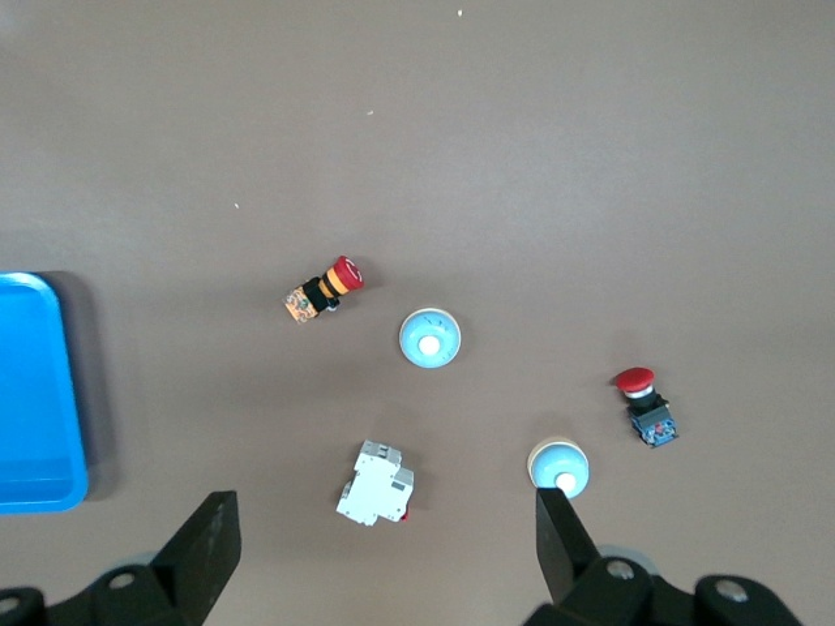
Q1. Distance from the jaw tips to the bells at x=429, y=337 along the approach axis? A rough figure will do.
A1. 34 centimetres

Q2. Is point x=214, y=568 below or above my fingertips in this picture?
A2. below

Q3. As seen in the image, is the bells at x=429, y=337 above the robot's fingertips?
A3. yes

